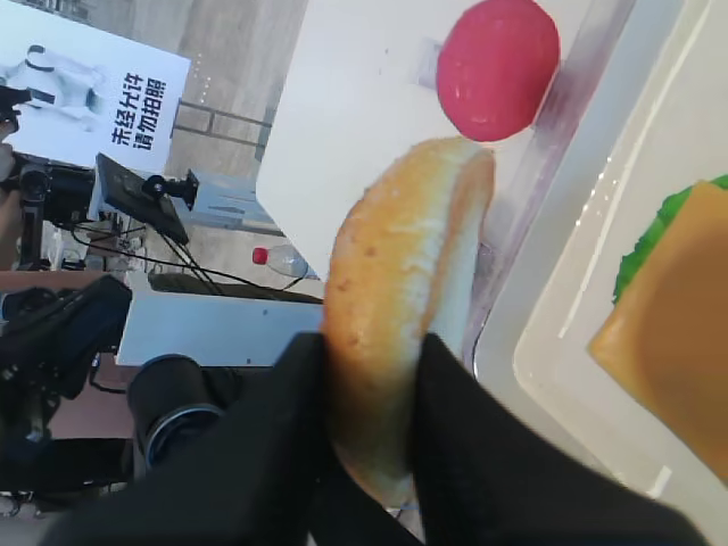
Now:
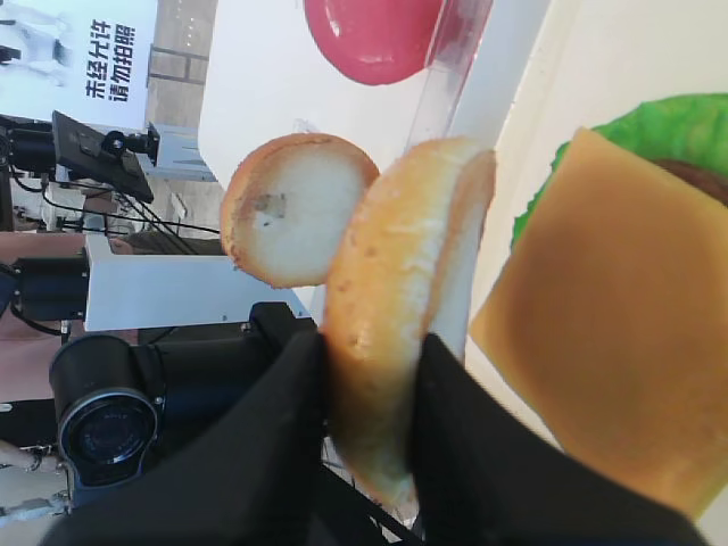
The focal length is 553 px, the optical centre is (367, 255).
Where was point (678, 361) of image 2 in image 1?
out of view
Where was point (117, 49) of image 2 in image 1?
[147, 101]
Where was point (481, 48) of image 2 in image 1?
[584, 119]
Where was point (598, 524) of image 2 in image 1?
on the gripper
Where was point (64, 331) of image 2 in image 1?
[94, 364]
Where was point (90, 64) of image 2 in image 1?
[119, 112]
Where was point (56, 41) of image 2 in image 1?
[90, 89]
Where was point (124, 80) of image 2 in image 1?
[150, 129]
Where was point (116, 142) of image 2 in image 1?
[157, 186]
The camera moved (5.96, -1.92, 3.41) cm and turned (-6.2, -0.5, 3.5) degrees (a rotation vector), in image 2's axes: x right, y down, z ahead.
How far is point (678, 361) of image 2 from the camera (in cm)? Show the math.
In image 1: out of view, so can't triangulate
Estimated depth ≈ 14.1 cm
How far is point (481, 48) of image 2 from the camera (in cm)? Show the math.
In image 1: (584, 119)
Lens distortion: small
Without the rotation = (584, 119) rotated by (6.2, 0.5, -3.5) degrees = (586, 39)
Disparity in x = 586 - 481 = 105 px
Pixels from centre = 586 - 367 = 219 px
Depth = (focal length * move right - pixels from centre * move ahead) / disparity = (553 * 5.96 - 219 * 3.41) / 105 = (3295.88 - 746.79) / 105 = 2549.09 / 105 = 24.3 cm
